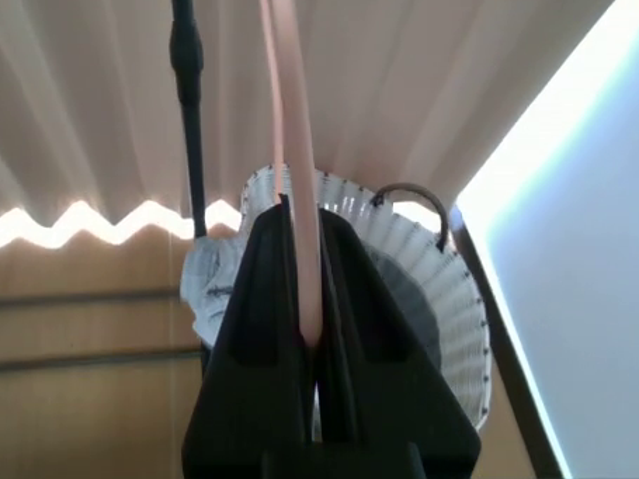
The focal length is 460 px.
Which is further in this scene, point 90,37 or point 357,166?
point 357,166

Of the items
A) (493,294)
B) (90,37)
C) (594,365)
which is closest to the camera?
(90,37)

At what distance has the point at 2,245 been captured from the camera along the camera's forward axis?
104.8 centimetres

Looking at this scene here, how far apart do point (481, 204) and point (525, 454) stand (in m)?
0.591

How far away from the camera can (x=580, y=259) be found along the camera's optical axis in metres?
0.933

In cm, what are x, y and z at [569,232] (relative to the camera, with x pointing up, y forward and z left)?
(1.3, 95.0, -48.3)

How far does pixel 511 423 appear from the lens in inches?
44.56

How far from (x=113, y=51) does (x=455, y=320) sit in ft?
2.442

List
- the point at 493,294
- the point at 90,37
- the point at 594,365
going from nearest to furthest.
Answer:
the point at 90,37
the point at 594,365
the point at 493,294

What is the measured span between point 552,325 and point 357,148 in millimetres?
595

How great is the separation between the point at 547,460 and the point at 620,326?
0.385 meters

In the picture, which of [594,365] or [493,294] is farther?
[493,294]

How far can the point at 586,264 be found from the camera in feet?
3.034

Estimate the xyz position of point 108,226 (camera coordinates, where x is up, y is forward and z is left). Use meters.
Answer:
(0.032, 1.129, 0.541)

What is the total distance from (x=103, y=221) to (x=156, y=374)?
424mm

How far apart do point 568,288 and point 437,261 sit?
356 mm

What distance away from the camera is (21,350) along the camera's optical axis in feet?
3.123

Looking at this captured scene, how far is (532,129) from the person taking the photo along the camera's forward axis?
1.002 metres

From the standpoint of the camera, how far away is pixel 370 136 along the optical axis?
116.9 centimetres

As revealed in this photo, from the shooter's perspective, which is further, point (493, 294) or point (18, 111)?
point (493, 294)

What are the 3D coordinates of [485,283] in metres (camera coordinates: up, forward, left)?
(-0.111, 1.210, -0.413)

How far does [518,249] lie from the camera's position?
108.8 centimetres

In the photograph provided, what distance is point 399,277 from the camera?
2.893ft
